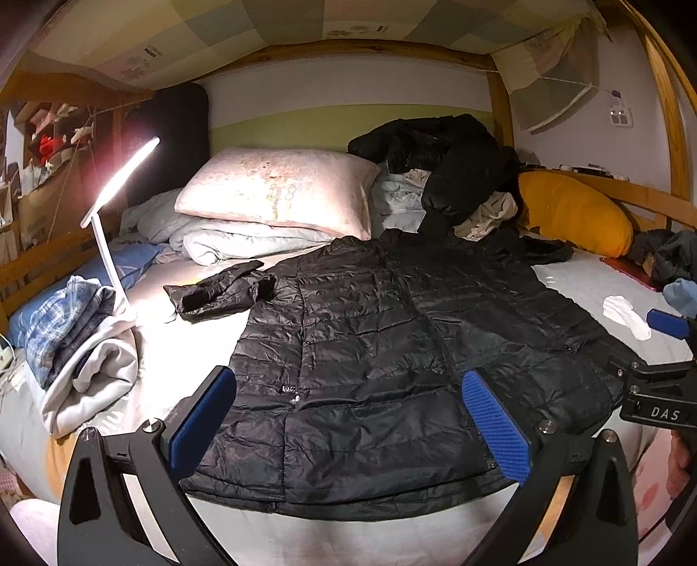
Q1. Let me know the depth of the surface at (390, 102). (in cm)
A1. Looking through the camera, the surface at (390, 102) is about 104.0 cm away.

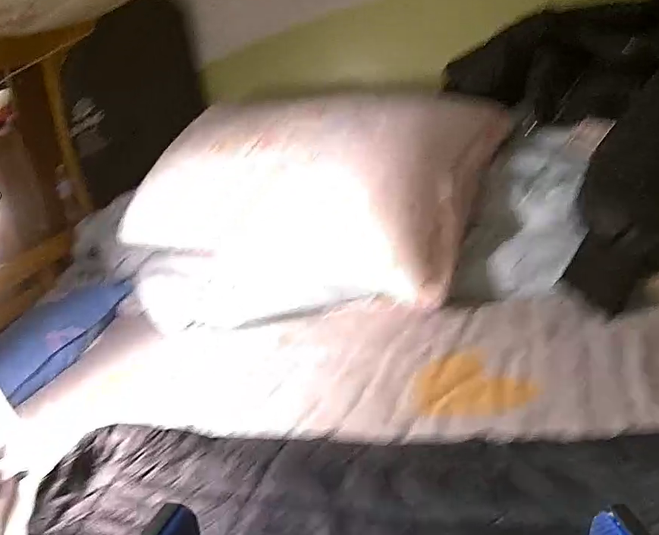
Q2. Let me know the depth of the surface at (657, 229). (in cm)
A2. Looking through the camera, the surface at (657, 229) is about 46.0 cm away.

